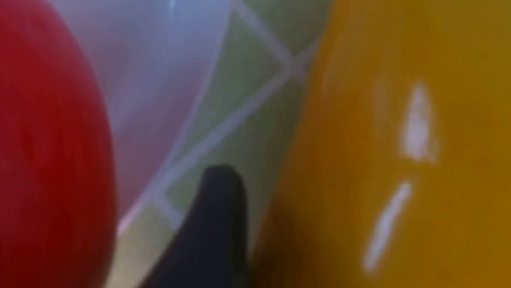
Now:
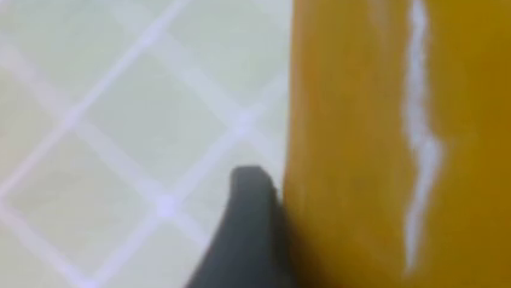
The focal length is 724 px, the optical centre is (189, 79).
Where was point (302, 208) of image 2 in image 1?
moved
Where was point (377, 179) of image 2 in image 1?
moved
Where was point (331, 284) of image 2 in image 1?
moved
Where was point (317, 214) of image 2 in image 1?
moved
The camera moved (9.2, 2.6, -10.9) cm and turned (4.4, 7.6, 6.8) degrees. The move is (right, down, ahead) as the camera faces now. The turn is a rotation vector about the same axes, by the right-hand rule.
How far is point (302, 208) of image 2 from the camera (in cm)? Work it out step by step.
Match in image 1: it moved, so can't triangulate
Depth ≈ 10.0 cm
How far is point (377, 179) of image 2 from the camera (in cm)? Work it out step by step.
Match in image 1: it moved, so can't triangulate
Depth ≈ 9.0 cm
